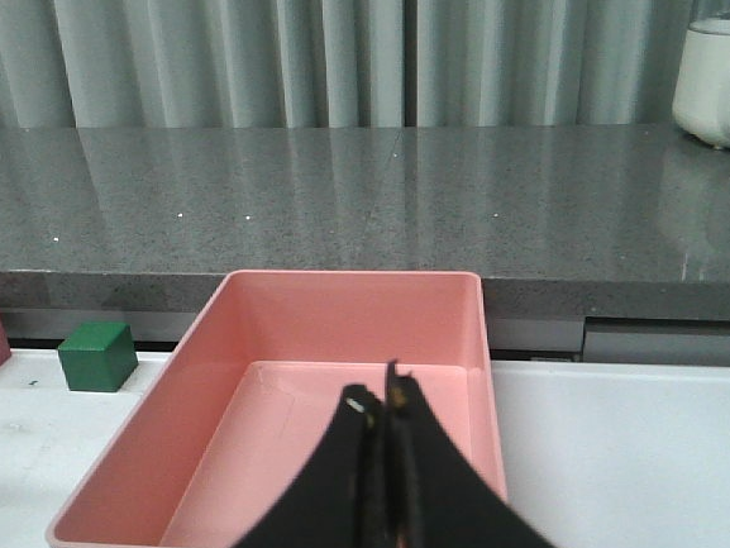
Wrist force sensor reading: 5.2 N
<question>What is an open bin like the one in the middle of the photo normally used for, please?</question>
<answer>Holding or storing items</answer>
<question>which is deeper the surface at <602, 353> or the pink bin at pixel <211, 337></question>
<answer>surface at <602, 353></answer>
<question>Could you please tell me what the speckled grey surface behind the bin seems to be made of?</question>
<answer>Polished stone, possibly granite</answer>
<question>Which one is closer up, the surface at <395, 133> or the surface at <437, 236>?</question>
<answer>surface at <437, 236></answer>
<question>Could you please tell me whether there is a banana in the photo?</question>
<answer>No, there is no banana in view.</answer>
<question>Give an estimate of the distance between the surface at <615, 230> and the pink bin at pixel <211, 337>. (in metres) Round it. Leave out the unit.</question>
<answer>0.44</answer>
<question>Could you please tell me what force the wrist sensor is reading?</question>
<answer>5.2 N</answer>
